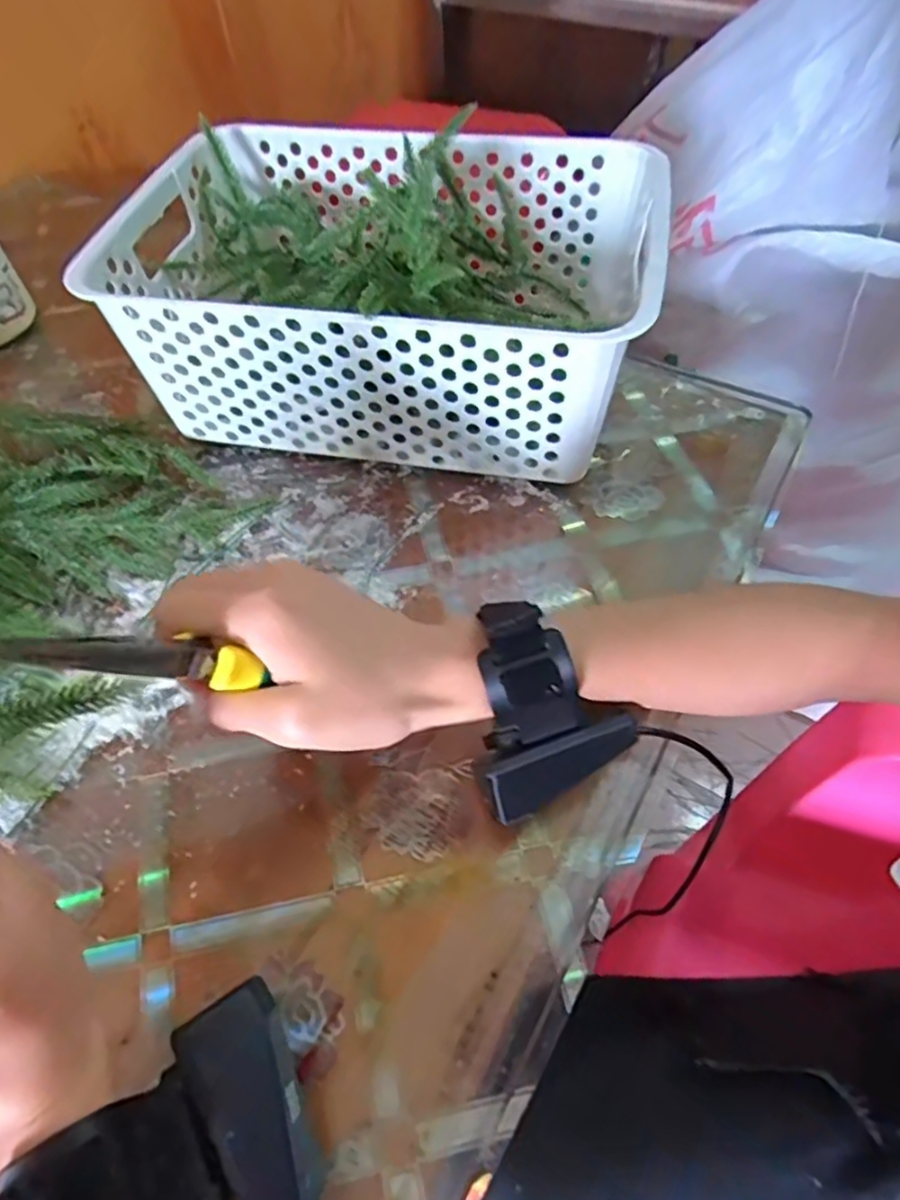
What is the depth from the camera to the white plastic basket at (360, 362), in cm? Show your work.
Edges: (72, 259), (655, 324)
Physical size across the view ≈ 37.1 cm
Apparent size = sqrt((655 - 72)^2 + (324 - 259)^2) = 587 px
Focal length ≈ 660 px
Depth = focal length * physical size / apparent size = 660 * 37.1 / 587 = 41.7 cm
